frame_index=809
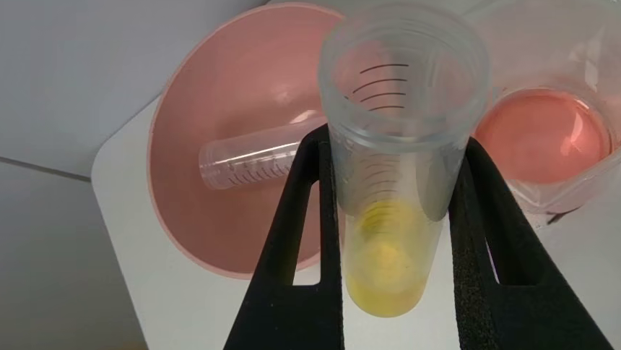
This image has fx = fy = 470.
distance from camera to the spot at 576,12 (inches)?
6.7
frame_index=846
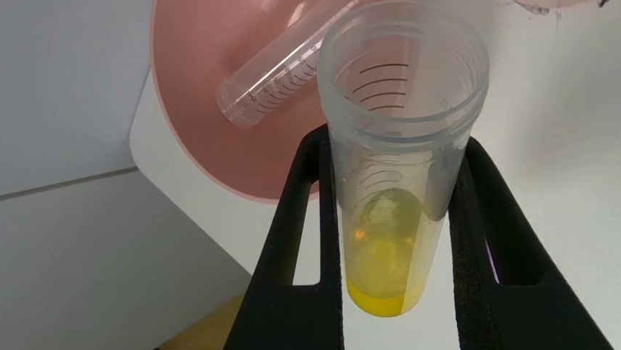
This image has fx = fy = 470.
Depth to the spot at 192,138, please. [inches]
10.3
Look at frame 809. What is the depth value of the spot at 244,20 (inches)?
10.6
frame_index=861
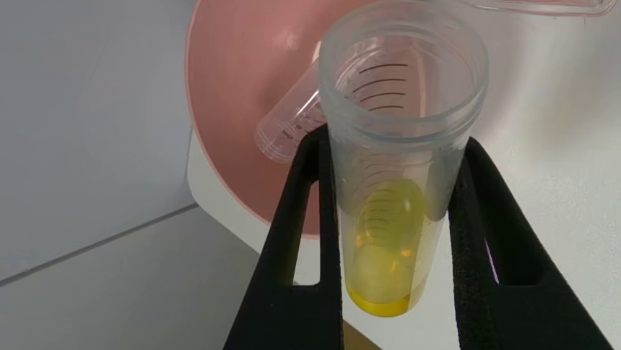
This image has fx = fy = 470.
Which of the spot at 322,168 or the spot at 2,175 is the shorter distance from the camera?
spot at 322,168
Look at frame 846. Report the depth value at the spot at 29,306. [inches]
17.3
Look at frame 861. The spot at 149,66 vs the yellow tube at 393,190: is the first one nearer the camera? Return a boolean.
False
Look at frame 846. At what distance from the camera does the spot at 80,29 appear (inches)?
11.9
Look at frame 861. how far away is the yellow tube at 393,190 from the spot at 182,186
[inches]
13.7
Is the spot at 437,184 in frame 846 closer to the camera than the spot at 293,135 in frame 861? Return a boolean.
True
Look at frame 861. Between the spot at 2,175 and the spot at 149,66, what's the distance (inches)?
4.4
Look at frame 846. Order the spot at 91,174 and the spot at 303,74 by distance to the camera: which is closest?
spot at 303,74
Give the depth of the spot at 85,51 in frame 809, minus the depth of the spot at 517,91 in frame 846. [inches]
3.3
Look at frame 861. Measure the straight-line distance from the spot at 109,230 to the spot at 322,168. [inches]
12.4
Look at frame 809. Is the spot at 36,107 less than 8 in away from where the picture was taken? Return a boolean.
False
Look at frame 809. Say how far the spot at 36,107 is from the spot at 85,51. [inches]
2.3
